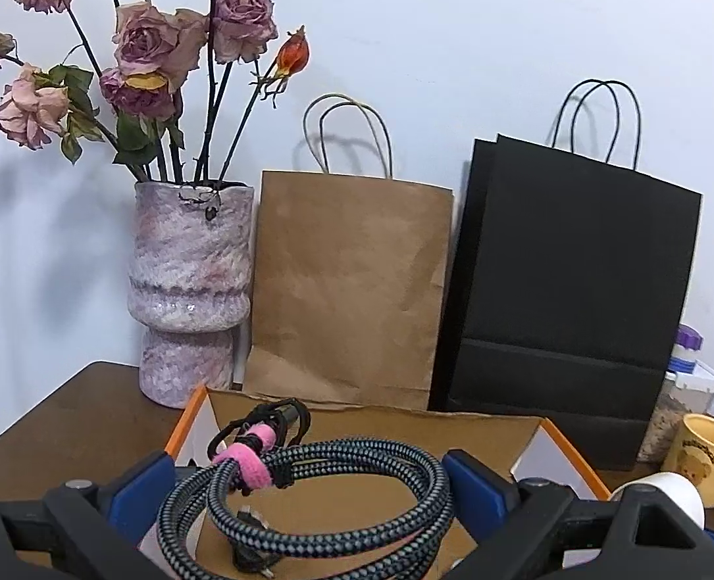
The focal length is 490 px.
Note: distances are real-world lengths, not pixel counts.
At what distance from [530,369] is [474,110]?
297mm

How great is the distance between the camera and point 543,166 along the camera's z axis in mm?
449

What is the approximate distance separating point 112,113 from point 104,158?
11.8cm

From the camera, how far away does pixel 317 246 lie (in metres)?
0.521

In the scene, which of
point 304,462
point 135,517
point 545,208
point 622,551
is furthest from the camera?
point 545,208

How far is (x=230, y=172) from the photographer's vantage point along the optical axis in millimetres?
559

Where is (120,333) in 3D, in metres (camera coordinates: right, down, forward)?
(-0.319, 0.054, 0.609)

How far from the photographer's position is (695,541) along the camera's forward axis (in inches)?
2.67

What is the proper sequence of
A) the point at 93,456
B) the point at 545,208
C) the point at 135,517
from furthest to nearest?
the point at 545,208, the point at 93,456, the point at 135,517

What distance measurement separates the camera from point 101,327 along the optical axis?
60.9cm

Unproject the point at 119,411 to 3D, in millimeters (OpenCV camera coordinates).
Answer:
(-255, 129, 474)

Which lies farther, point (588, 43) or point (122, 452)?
point (588, 43)

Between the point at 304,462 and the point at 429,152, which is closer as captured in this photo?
the point at 304,462

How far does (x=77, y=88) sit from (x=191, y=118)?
0.491 ft

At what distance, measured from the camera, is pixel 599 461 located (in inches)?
19.54

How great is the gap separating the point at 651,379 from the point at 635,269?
0.128 metres

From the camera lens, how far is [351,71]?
0.530 m

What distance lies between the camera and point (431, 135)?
0.545m

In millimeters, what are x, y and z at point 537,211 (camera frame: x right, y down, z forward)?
(177, -79, 455)

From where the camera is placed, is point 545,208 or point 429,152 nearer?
point 545,208

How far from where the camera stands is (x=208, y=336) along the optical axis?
1.648 ft

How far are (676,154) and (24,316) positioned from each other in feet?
3.106

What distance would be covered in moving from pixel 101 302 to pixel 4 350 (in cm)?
21.9
